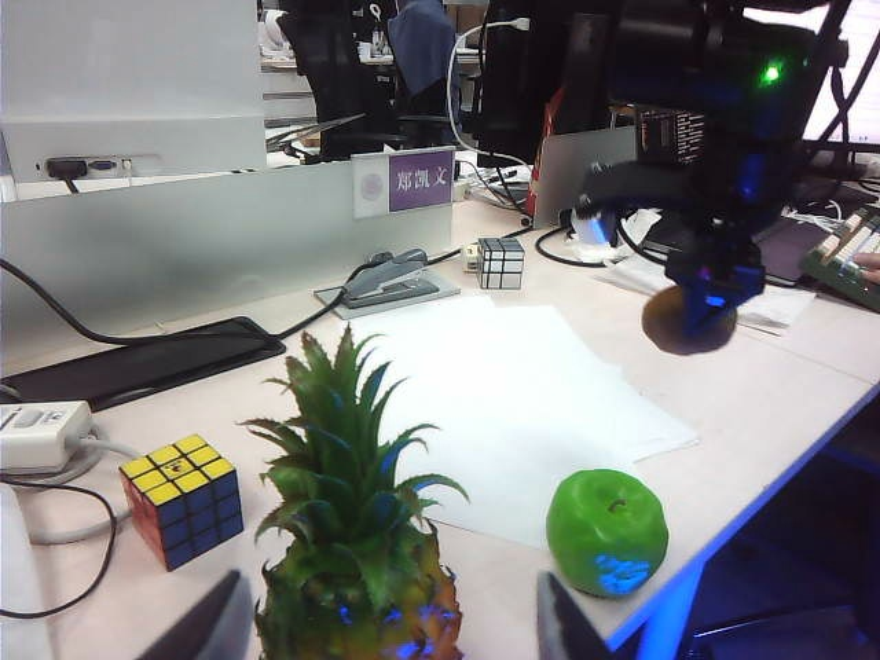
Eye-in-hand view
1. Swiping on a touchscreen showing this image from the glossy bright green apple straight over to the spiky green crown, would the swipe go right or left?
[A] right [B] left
B
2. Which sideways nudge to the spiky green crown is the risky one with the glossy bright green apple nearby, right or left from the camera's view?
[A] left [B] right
B
